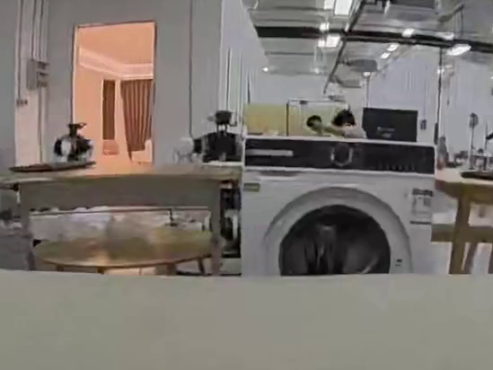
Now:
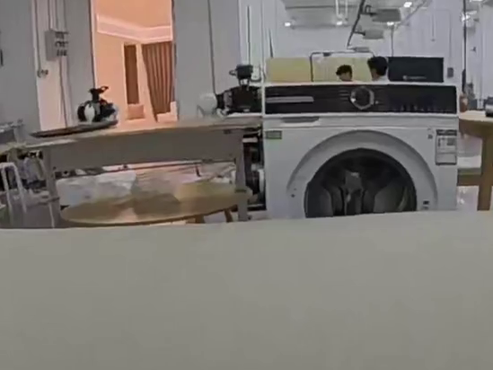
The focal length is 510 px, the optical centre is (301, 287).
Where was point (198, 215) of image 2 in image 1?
[171, 262]
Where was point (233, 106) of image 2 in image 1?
[210, 152]
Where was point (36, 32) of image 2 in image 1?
[18, 61]
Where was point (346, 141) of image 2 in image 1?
[323, 197]
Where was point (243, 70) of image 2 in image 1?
[222, 116]
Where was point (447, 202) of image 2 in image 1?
[422, 260]
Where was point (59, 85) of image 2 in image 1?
[37, 117]
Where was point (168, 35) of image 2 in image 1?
[148, 73]
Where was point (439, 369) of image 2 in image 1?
out of view
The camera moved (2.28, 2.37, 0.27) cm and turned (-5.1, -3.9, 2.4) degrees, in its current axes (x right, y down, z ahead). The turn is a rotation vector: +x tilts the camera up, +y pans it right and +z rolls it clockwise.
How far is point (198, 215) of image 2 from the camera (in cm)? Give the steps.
Same point in image 1: (171, 262)
Lens distortion: small
Without the rotation = (171, 262) rotated by (5.1, 3.9, -2.4) degrees = (205, 222)
Parallax in x = 205 - 198 = 7 px, too small to triangulate
Depth by eye ≈ 175.7 cm
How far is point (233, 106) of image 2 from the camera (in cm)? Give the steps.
Same point in image 1: (210, 152)
Lens distortion: too large to triangulate
Depth by eye ≈ 282.2 cm
